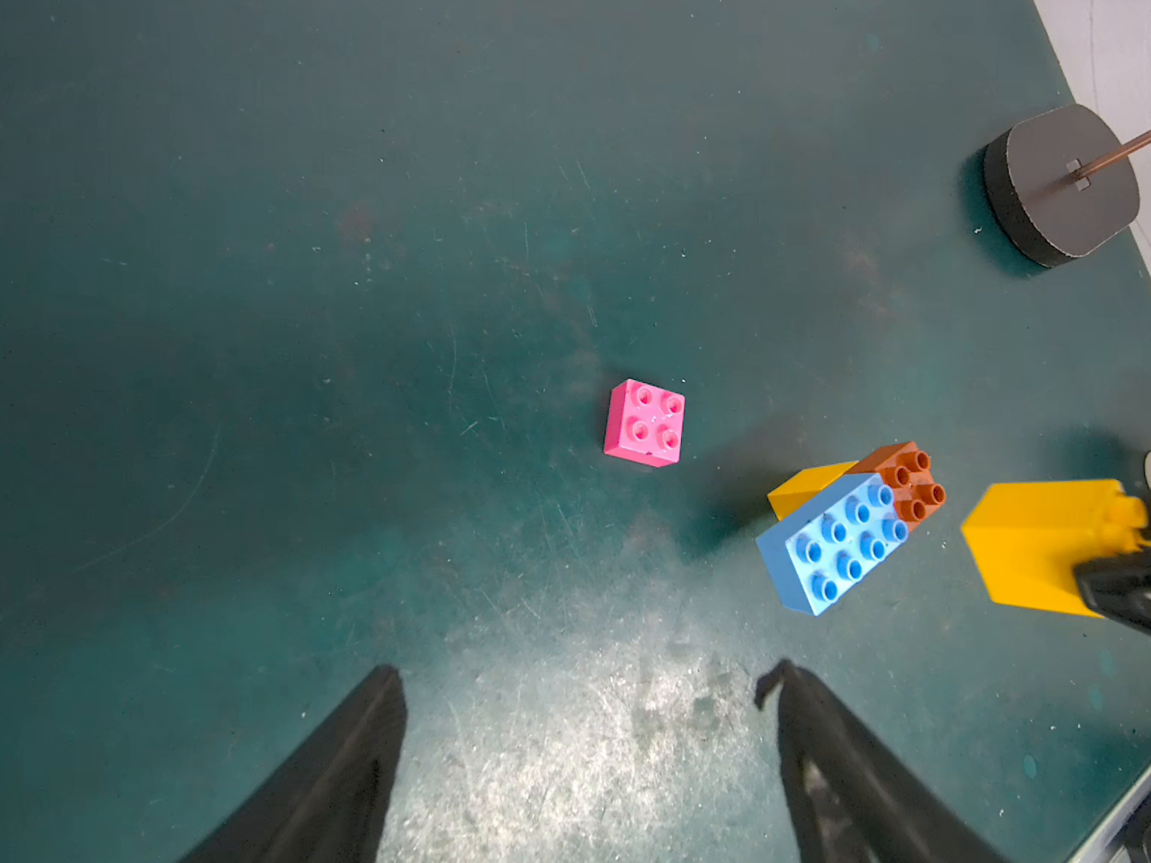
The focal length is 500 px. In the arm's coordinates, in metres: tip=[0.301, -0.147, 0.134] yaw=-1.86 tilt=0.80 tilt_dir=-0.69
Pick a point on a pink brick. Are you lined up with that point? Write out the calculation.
Pink brick: pixel (645, 423)
Where the gripper would land, going straight down: (480, 626)
Offset right in the picture ≈ 0.067 m
Offset up in the picture ≈ 0.080 m
Picture right, in the arm's axes = (cos(yaw), sin(yaw)) = (cos(-1.86), sin(-1.86)) = (-0.285, -0.958)
Picture up, in the arm's axes = (-sin(yaw), cos(yaw)) = (0.958, -0.285)
Move = offset right × picture right + offset up × picture up = 0.067 × (-0.285, -0.958) + 0.080 × (0.958, -0.285) = (0.058, -0.087) m
Target = tip + move = (0.301, -0.147) + (0.058, -0.087) = (0.359, -0.234) m
Length of the move = √(0.058² + (-0.087)²) = 0.105 m
Lined up (within 0.02 m)? 0.105 ≥ 0.02, so no
